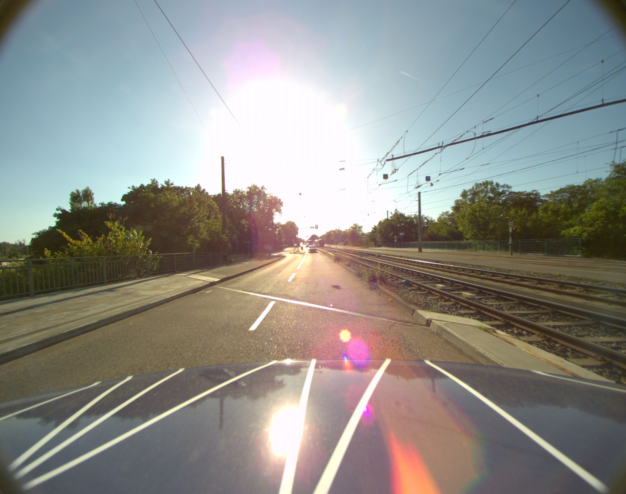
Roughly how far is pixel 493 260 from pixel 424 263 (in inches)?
230

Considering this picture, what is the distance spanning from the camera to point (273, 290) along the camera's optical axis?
8743mm

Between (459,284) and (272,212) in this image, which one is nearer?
(459,284)

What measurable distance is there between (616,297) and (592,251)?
54.0 ft

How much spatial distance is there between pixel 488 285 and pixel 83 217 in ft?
86.8

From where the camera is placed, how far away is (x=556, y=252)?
19.2 m

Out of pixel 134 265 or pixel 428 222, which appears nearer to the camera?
pixel 134 265

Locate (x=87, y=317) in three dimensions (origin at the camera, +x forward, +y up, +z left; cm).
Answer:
(528, -163, 545)

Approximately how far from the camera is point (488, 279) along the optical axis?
971 cm

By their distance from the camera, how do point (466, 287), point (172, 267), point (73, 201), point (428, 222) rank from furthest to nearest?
point (428, 222)
point (73, 201)
point (172, 267)
point (466, 287)

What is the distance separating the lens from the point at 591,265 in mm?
13629

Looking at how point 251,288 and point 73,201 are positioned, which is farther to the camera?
point 73,201

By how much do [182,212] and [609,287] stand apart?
85.1 ft

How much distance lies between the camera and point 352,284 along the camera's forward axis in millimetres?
9539

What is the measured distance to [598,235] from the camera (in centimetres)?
1616

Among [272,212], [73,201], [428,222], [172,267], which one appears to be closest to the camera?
[172,267]

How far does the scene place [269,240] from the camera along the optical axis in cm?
5887

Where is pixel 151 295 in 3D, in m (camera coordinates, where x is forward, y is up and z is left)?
(7.66, -1.60, 5.67)

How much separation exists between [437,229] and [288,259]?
42.8 meters

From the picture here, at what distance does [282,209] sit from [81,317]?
209ft

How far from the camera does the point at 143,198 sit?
70.6ft

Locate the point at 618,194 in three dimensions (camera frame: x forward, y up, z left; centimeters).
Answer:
(2991, 744, -4134)

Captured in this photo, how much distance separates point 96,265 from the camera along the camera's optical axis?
9075mm
